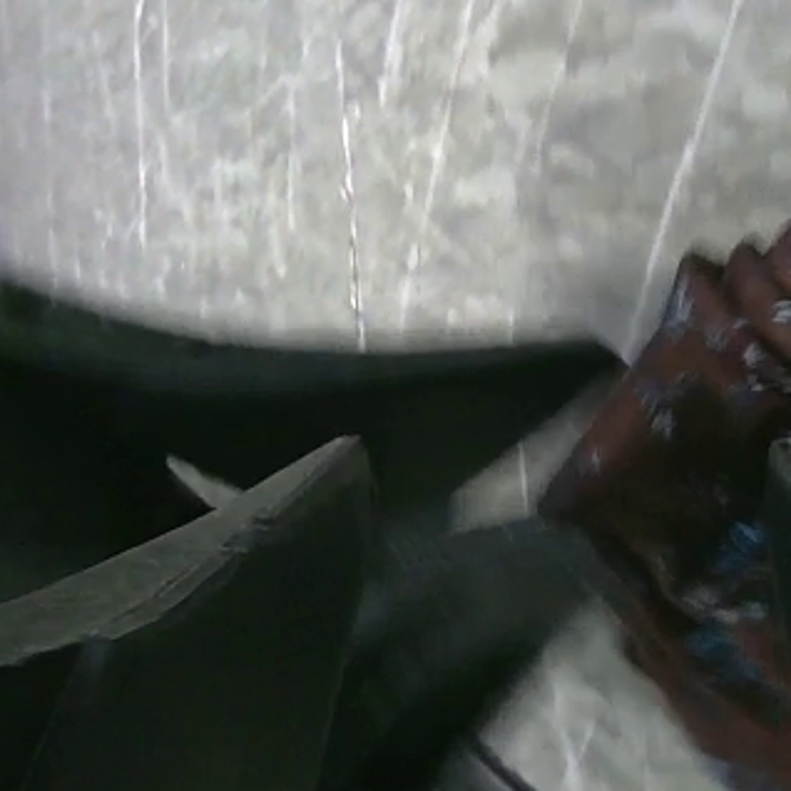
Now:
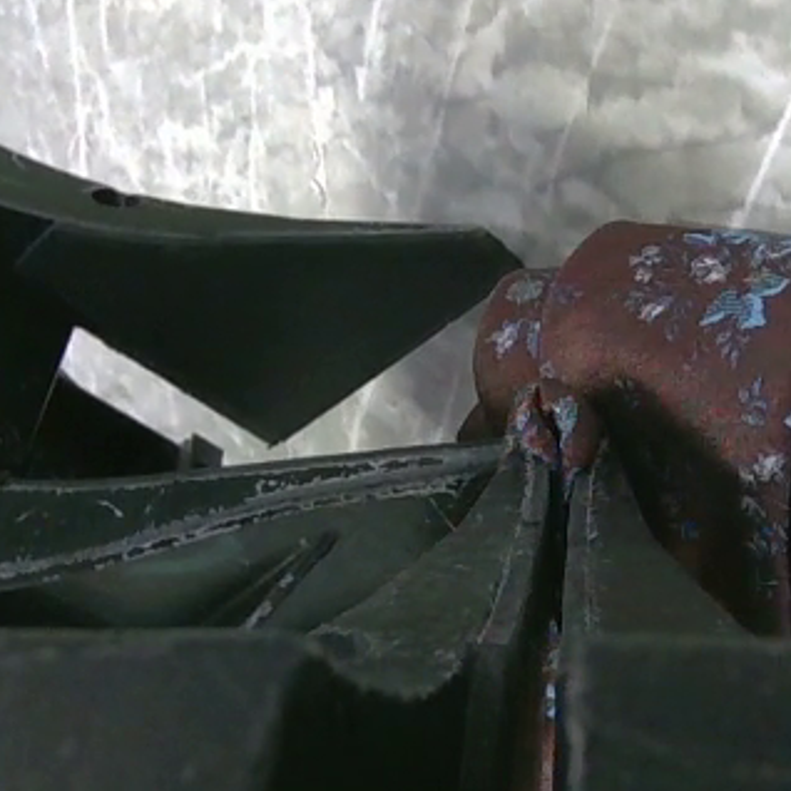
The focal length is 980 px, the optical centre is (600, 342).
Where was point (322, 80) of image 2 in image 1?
[349, 95]
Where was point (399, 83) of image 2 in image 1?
[413, 85]
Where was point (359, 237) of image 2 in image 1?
moved
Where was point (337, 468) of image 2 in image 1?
moved
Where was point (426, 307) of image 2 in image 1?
moved
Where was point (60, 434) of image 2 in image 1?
moved
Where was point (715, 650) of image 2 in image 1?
on the gripper
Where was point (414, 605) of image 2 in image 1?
on the gripper
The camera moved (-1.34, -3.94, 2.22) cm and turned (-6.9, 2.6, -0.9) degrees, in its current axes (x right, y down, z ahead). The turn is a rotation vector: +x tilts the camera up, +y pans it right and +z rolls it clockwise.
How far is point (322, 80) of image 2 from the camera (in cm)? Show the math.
Match in image 1: (349, 95)
Lens distortion: small
Without the rotation = (349, 95) rotated by (6.9, -2.6, 0.9) degrees = (295, -44)
Shift in y = -44 - 80 = -124 px
Pixels from centre = -44 - 342 = -386 px
Depth = (focal length * move down - pixels from centre * move ahead) / shift = (980 * (-3.94) - (-386) * 2.22) / (-124) = (-3861.2 - (-856.92)) / (-124) = -3004.28 / (-124) = 24.2 cm
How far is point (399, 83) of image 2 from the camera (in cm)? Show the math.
Match in image 1: (413, 85)
Lens distortion: small
Without the rotation = (413, 85) rotated by (6.9, -2.6, 0.9) degrees = (363, -53)
Shift in y = -53 - 83 = -136 px
Pixels from centre = -53 - 342 = -395 px
Depth = (focal length * move down - pixels from centre * move ahead) / shift = (980 * (-3.94) - (-395) * 2.22) / (-136) = (-3861.2 - (-876.9)) / (-136) = -2984.3 / (-136) = 21.9 cm
